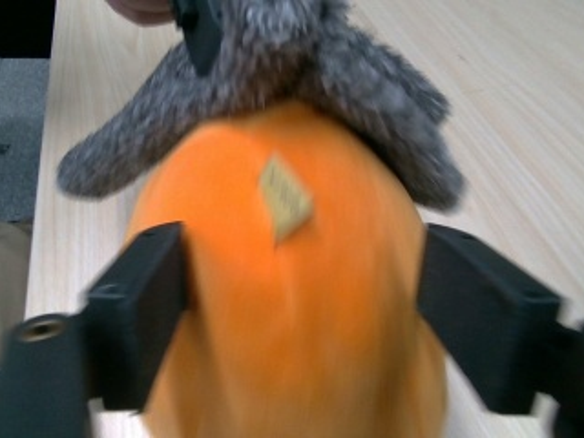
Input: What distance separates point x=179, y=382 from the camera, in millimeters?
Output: 112 mm
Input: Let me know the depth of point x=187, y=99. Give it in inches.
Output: 4.8 in
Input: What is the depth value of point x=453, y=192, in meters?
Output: 0.128 m
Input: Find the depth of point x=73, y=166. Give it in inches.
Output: 5.6 in
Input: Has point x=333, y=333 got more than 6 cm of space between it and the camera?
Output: yes
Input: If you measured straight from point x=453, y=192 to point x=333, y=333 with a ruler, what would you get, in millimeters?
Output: 59 mm
